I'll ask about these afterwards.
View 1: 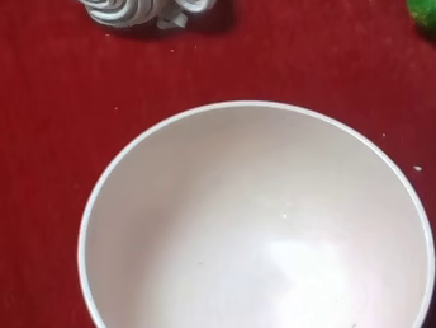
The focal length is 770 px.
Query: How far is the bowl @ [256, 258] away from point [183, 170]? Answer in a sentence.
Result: Measured point to point, the bowl @ [256, 258] and point [183, 170] are 5.5 centimetres apart.
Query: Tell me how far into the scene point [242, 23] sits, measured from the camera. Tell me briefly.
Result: Measured from the camera, point [242, 23] is 46.8 centimetres away.
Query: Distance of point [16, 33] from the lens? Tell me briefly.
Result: In camera coordinates, point [16, 33] has a depth of 46.3 centimetres.
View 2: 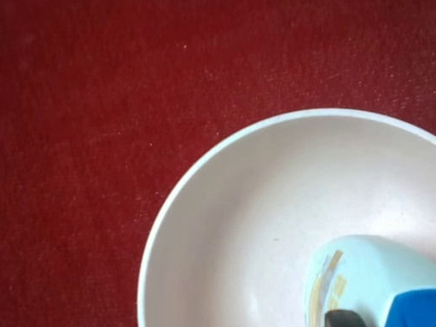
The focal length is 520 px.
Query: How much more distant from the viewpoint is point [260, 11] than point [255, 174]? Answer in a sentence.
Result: How much farther point [260, 11] is than point [255, 174] from the camera: 4.4 centimetres.
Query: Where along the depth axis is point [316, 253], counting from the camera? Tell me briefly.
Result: The distance from the camera to point [316, 253] is 23.6 centimetres.
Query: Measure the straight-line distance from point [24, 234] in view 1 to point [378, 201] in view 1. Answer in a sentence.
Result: As the crow flies, point [24, 234] in view 1 to point [378, 201] in view 1 is 17.6 centimetres.
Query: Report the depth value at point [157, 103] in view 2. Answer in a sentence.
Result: The range from the camera to point [157, 103] in view 2 is 27.4 centimetres.
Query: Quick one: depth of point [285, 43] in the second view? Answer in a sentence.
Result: As far as I can tell, point [285, 43] in the second view is 26.6 centimetres from the camera.
